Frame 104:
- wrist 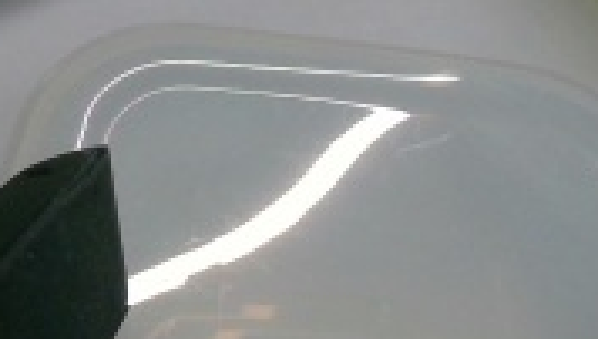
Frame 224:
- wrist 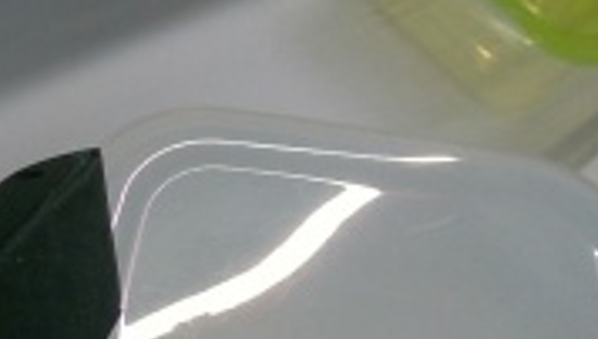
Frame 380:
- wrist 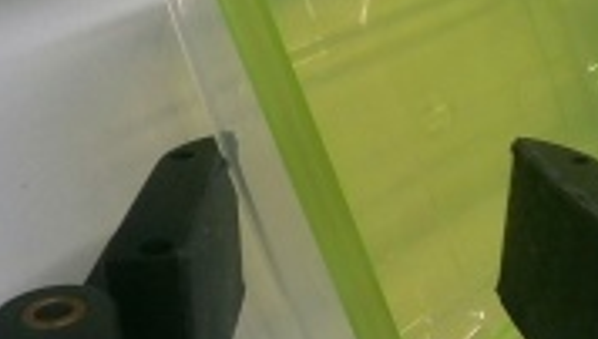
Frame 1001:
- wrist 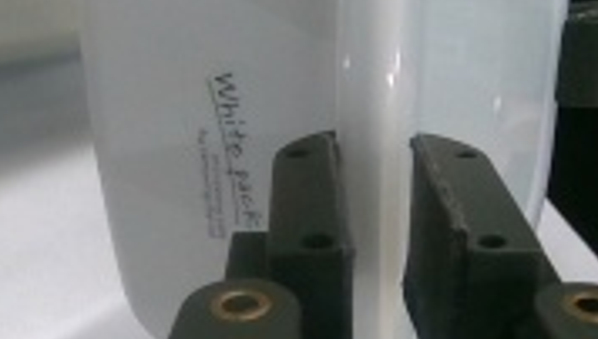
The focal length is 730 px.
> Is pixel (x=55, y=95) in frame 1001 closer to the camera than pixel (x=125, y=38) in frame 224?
No
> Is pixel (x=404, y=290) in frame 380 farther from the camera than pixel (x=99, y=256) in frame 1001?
No
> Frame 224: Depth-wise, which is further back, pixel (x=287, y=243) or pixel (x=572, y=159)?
Pixel (x=572, y=159)
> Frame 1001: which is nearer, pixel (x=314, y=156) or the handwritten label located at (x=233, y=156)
Pixel (x=314, y=156)
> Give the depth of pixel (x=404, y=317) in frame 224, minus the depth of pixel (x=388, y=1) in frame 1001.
10 cm
